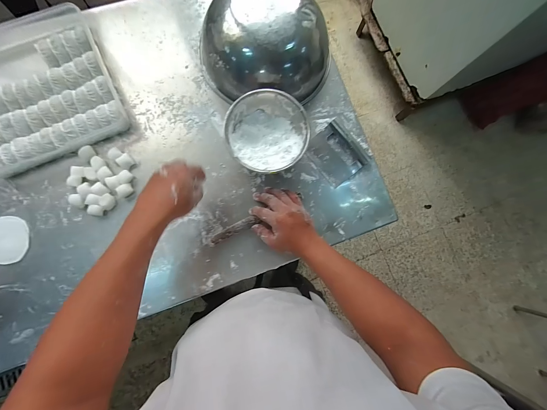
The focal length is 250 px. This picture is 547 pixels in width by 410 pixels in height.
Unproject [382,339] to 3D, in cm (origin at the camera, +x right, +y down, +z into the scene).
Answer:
(16.8, 20.8, 38.0)

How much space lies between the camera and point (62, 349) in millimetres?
269

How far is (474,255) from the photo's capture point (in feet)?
4.805

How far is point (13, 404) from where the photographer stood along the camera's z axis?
0.785 ft

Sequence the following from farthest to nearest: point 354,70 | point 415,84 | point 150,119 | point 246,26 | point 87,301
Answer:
point 354,70, point 415,84, point 150,119, point 246,26, point 87,301

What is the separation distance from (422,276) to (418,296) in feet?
0.385

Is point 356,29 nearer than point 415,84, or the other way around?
point 415,84

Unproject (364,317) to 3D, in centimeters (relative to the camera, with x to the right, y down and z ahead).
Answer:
(14.9, 18.4, 40.2)

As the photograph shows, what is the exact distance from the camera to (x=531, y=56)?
146.4 centimetres

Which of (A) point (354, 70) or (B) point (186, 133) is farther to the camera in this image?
(A) point (354, 70)

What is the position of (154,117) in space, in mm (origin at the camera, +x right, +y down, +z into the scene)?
(-270, -198, 558)

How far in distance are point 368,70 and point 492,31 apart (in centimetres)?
67.6

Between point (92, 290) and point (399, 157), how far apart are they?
165.2 centimetres

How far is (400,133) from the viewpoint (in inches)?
61.36

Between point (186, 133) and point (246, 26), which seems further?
point (186, 133)

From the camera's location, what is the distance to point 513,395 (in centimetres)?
84.4

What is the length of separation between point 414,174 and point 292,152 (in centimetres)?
130.6

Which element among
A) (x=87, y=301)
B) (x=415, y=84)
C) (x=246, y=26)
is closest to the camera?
(x=87, y=301)

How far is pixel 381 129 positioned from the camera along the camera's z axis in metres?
1.574

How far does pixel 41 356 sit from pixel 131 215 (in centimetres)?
17.6

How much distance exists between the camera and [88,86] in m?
0.524

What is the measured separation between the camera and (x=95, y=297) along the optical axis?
0.980 ft

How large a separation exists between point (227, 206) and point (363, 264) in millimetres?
1171
